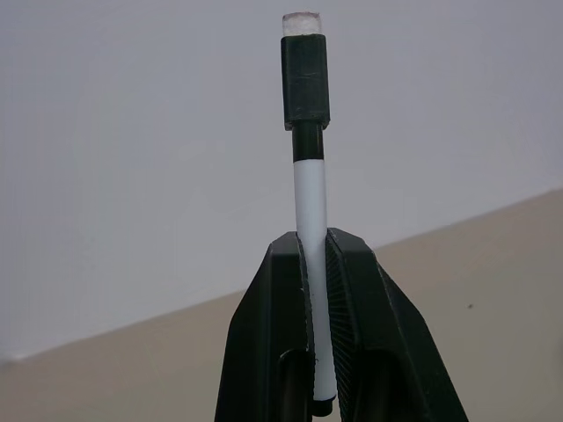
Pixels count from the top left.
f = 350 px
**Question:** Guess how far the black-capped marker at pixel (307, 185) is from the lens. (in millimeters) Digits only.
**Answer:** 96

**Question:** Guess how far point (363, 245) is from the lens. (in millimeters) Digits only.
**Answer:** 80

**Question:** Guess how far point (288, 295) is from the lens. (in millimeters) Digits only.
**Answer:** 65

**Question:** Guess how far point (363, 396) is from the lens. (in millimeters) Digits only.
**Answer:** 62

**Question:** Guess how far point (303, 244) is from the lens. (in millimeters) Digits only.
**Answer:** 92

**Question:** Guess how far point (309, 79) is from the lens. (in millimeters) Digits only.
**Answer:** 94

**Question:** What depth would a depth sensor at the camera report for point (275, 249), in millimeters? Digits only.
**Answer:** 78

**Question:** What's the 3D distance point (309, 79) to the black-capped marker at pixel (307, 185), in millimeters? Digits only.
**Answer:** 29

